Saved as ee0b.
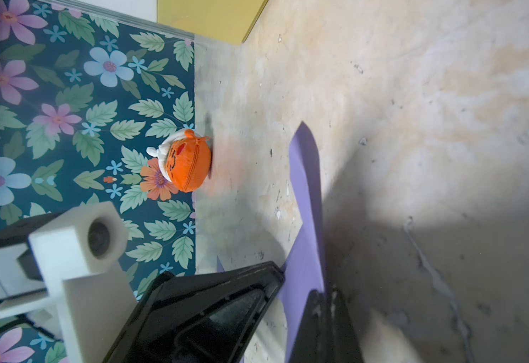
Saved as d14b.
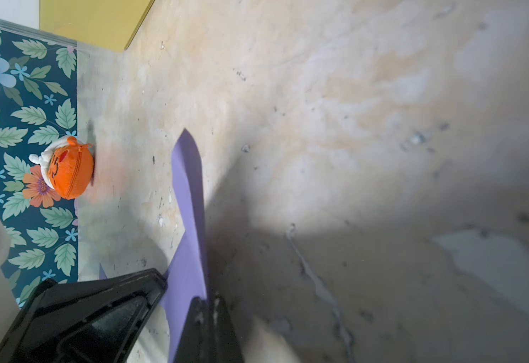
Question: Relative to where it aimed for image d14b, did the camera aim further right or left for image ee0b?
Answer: left

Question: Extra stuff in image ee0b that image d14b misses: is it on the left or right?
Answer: left

